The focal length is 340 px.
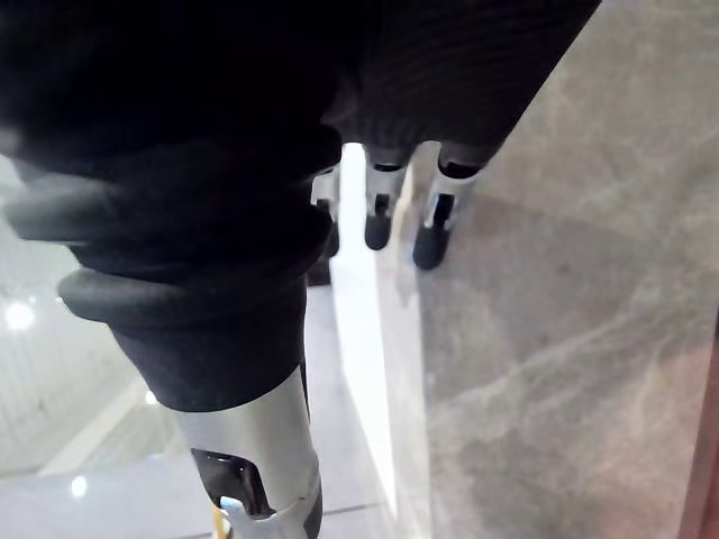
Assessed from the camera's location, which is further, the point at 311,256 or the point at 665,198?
the point at 665,198

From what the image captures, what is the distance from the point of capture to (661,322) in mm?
191

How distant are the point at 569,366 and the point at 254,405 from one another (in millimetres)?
185

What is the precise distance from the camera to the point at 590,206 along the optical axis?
0.17m

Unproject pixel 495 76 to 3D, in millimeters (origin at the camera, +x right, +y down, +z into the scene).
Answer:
(25, -36, 58)

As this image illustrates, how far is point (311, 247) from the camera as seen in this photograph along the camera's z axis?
6.2 cm

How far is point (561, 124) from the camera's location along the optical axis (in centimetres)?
15.9

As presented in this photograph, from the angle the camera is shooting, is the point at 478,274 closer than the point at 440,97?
No

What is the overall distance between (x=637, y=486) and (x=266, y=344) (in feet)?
0.91

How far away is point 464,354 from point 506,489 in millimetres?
93

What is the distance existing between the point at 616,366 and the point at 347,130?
212 mm

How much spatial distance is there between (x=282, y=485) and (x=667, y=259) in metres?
0.23

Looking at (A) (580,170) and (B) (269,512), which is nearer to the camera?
(B) (269,512)

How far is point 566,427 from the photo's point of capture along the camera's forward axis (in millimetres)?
195

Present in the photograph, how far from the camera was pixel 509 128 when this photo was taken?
7.8 cm

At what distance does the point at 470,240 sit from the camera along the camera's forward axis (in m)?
0.16

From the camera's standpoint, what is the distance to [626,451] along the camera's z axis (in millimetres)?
205

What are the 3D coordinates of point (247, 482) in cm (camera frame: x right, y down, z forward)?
(-2.3, 4.5, 7.5)

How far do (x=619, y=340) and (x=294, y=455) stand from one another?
198 mm

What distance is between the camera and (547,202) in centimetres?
16.6

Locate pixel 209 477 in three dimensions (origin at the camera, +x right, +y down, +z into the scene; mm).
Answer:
(-32, 44, 75)
